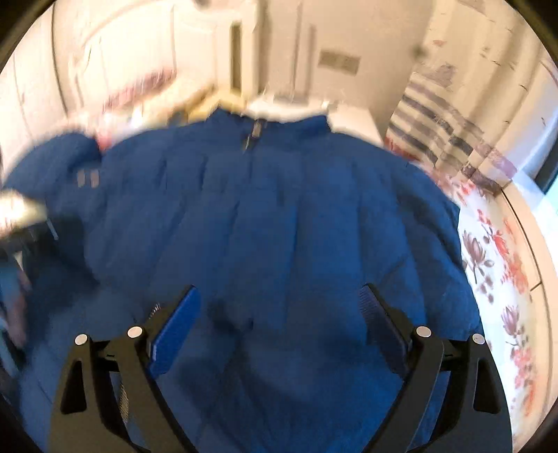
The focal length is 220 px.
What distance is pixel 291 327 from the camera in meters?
0.121

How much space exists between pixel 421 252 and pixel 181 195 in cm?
22.2

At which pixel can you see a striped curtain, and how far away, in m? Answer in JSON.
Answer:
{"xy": [435, 115], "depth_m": 0.480}

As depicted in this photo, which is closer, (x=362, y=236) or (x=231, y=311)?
(x=231, y=311)

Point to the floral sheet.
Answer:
(505, 279)

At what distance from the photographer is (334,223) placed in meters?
0.169

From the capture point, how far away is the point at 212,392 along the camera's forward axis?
9.4 centimetres

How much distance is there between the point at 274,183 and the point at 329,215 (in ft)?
0.200

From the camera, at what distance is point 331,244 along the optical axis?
0.156 meters

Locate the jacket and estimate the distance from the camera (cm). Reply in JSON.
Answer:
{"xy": [279, 216], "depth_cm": 17.3}

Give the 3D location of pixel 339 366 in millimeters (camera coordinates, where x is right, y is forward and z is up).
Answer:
(35, 106, -80)

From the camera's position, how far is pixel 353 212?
17.8 cm

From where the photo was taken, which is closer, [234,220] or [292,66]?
[234,220]

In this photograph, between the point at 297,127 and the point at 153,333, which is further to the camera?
the point at 297,127

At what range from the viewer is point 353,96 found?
2.623 feet

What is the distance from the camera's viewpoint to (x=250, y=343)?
0.115 m

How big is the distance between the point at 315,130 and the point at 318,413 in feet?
0.990

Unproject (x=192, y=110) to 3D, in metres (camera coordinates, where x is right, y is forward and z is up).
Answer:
(-0.364, 0.732, 0.493)

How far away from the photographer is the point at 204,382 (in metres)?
0.097

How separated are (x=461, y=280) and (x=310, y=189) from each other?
161 millimetres
